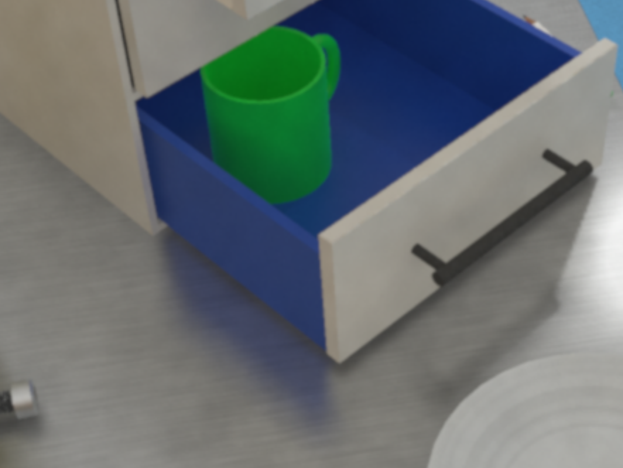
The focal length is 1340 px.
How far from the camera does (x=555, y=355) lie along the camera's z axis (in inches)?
34.11

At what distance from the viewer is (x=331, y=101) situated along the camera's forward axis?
1.084 meters

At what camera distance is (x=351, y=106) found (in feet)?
3.536

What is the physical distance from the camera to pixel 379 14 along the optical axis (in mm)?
1119

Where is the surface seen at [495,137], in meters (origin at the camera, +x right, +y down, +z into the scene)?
(0.121, -0.064, 0.883)

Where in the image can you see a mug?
(274, 130)

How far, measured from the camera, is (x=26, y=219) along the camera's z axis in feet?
3.341

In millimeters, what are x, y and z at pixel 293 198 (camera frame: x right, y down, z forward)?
(-14, -26, 1003)

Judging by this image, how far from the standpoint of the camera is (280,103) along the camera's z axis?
0.938 meters

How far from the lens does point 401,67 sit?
3.643ft

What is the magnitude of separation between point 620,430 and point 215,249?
1.012ft

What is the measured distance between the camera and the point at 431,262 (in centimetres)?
87.2
